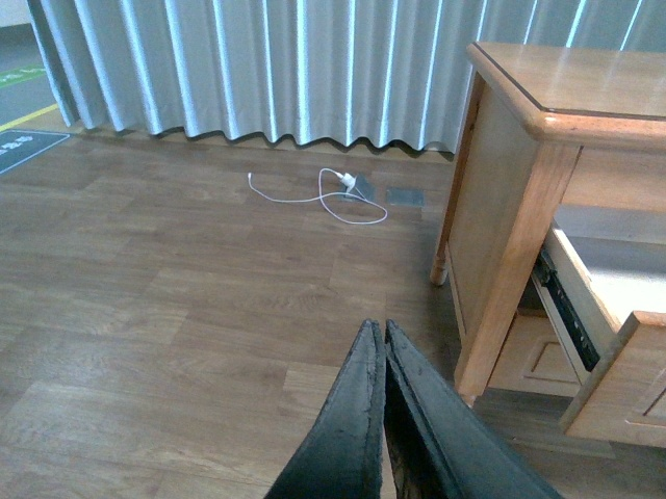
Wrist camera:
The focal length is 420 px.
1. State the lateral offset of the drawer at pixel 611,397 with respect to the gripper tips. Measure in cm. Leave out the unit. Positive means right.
21.3
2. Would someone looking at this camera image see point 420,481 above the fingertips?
no
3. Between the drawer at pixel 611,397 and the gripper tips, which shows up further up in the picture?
the gripper tips
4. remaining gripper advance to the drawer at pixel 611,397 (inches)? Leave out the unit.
5.8
